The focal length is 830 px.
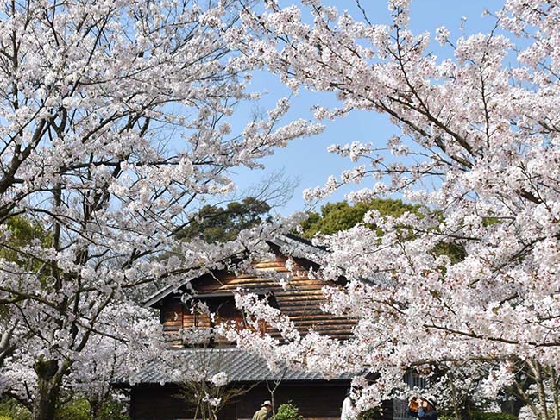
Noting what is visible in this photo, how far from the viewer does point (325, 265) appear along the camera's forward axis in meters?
10.5

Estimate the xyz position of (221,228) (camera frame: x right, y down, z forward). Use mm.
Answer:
(-2673, 865, 37851)

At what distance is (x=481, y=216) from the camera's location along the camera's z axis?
8739 mm

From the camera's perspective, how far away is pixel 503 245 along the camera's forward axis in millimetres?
7234

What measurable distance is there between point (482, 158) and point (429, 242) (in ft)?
5.58

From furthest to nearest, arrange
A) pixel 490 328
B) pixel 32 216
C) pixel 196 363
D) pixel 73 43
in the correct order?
pixel 196 363 > pixel 32 216 > pixel 73 43 > pixel 490 328

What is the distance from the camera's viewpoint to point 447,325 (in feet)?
22.5

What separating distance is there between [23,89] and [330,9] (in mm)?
4936

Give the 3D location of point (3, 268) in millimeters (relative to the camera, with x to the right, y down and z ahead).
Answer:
(-4573, 971, 13623)

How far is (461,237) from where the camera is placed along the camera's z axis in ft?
26.5

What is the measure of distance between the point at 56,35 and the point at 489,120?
20.1ft

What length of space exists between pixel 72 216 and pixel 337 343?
4.88m

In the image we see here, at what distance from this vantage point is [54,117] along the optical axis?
1090cm

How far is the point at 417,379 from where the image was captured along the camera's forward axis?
102 ft

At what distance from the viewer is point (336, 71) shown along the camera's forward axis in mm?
7443

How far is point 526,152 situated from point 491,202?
4.23 feet

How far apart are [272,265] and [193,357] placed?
642 cm

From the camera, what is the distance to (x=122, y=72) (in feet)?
35.4

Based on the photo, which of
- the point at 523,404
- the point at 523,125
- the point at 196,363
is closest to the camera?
the point at 523,125

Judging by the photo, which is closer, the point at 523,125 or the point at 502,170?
the point at 502,170

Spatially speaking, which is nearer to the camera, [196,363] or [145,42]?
[145,42]

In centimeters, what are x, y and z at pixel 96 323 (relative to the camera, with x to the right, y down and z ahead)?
(-288, 179, 1295)

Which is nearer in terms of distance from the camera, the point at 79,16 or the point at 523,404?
the point at 79,16
